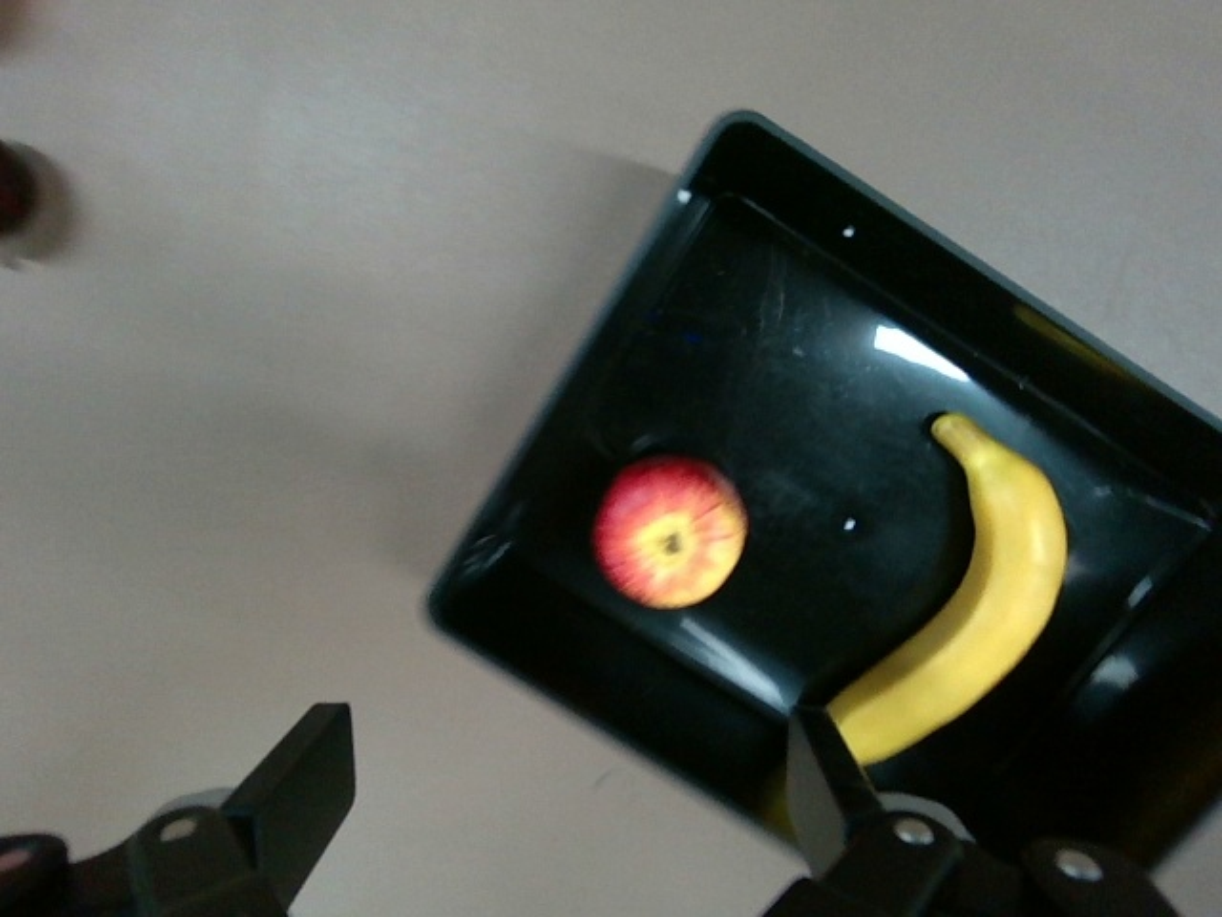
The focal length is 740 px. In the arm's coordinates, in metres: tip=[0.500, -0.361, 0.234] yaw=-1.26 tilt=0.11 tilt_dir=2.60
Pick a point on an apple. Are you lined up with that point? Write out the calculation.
Apple: at (673, 514)
Spot straight below the gripper: (627, 541)
Gap right in the picture: about 0.021 m
Gap up in the picture: about 0.012 m
Picture right, in the arm's axes = (cos(yaw), sin(yaw)) = (cos(-1.26), sin(-1.26)) = (0.306, -0.952)
Picture up, in the arm's axes = (-sin(yaw), cos(yaw)) = (0.952, 0.306)
Move = gap right * picture right + gap up * picture up = 0.021 * (0.306, -0.952) + 0.012 * (0.952, 0.306) = (0.018, -0.016) m
Target = tip + move = (0.500, -0.361) + (0.018, -0.016) = (0.518, -0.377) m
Distance to move = sqrt(0.018^2 + (-0.016)^2) = 0.024 m
Lined up (within 0.02 m)? 0.024 >= 0.02, so no
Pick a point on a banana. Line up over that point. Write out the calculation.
Banana: at (999, 610)
Spot straight below the gripper: (627, 541)
Gap right in the picture: about 0.174 m
Gap up in the picture: about -0.040 m
Picture right, in the arm's axes = (cos(yaw), sin(yaw)) = (cos(-1.26), sin(-1.26)) = (0.306, -0.952)
Picture up, in the arm's axes = (-sin(yaw), cos(yaw)) = (0.952, 0.306)
Move = gap right * picture right + gap up * picture up = 0.174 * (0.306, -0.952) + (-0.040) * (0.952, 0.306) = (0.015, -0.178) m
Target = tip + move = (0.500, -0.361) + (0.015, -0.178) = (0.515, -0.539) m
Distance to move = sqrt(0.015^2 + (-0.178)^2) = 0.179 m
Lined up before the move (within 0.02 m)? 0.179 >= 0.02, so no
